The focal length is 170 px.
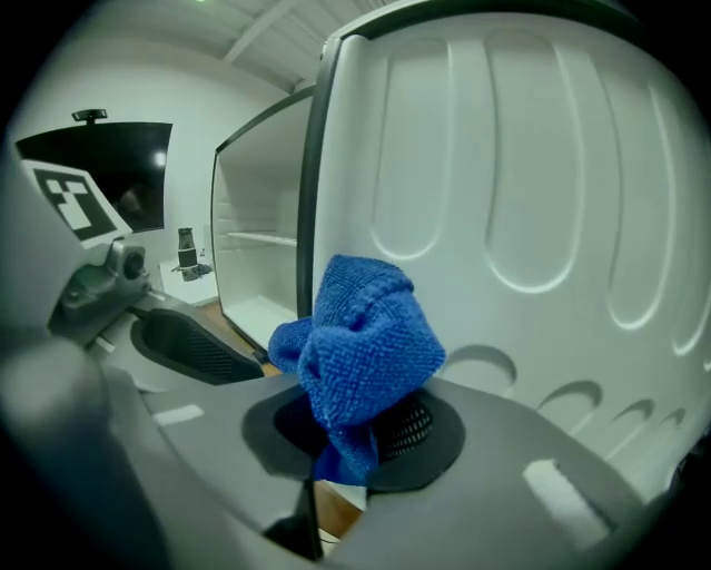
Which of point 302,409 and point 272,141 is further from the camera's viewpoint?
point 272,141

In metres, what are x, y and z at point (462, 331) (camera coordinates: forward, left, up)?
(0.078, -0.056, -0.025)

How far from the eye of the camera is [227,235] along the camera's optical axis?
368mm

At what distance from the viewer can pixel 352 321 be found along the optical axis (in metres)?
0.06

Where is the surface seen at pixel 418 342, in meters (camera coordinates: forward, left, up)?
(0.061, -0.024, -0.022)

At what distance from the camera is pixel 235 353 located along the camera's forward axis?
103 mm

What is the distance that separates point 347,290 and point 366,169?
0.07 metres

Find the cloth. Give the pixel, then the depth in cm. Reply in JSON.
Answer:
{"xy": [361, 345], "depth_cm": 5.6}

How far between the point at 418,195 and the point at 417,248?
1.09 inches

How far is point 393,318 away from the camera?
0.06m

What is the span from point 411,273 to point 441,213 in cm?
3.5

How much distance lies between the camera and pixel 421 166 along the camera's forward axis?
0.07m

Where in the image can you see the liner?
(524,188)

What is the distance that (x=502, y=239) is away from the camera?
2.31 inches

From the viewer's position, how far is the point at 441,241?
0.248ft

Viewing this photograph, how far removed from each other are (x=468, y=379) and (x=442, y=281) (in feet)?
0.20

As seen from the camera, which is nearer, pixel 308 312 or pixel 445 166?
pixel 445 166

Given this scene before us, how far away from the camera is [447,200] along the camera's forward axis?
2.71 inches

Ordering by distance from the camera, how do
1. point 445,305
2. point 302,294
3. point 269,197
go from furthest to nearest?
point 269,197 → point 302,294 → point 445,305
